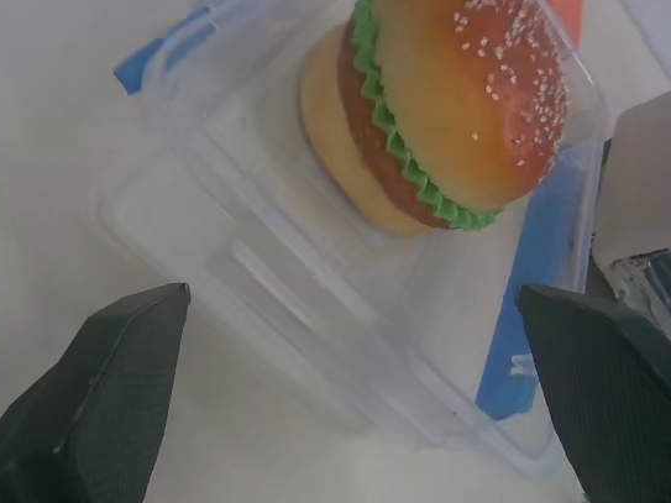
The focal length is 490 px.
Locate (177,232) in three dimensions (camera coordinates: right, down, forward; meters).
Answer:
(-0.044, -0.005, 0.133)

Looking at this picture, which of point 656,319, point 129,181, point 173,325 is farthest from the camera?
point 656,319

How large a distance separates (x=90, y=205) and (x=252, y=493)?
0.281ft

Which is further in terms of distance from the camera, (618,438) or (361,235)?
(361,235)

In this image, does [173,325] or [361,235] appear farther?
[361,235]

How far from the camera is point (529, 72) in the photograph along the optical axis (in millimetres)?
164

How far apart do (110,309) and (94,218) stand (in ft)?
0.187

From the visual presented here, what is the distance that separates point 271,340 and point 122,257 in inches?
1.83

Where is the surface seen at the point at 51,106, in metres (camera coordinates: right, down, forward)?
(-0.073, -0.037, 0.122)

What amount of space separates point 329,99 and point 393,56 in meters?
0.026

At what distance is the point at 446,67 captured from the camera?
0.503 ft

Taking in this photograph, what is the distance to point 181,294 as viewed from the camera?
9.5cm

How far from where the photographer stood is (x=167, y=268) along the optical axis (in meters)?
0.129

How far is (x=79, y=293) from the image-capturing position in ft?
0.377

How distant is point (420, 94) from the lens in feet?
0.517

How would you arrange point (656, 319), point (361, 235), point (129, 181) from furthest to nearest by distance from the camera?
point (656, 319) → point (361, 235) → point (129, 181)

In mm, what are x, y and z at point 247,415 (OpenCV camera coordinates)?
(-24, 44, 130)

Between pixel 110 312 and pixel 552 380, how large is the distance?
0.075 m

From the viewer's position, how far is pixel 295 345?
146mm

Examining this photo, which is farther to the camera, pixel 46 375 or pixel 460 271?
pixel 460 271

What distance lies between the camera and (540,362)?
91 millimetres

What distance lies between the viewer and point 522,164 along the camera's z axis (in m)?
0.165

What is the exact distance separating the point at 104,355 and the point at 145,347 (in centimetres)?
1.2
